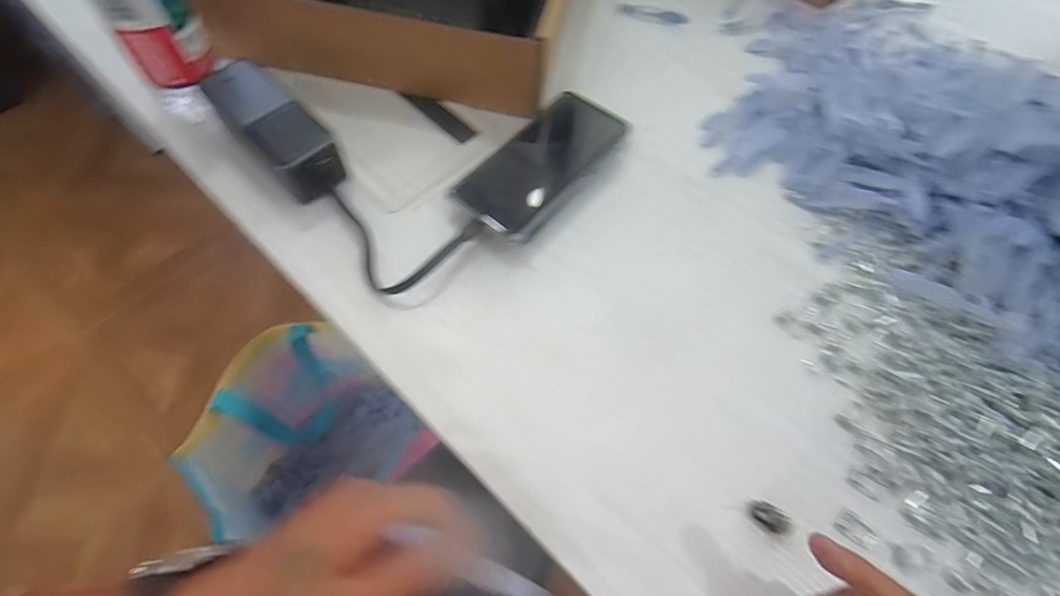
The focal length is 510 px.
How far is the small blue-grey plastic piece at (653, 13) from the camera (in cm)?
56.5
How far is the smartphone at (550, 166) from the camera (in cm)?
44.6
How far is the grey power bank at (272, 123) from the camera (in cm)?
42.8
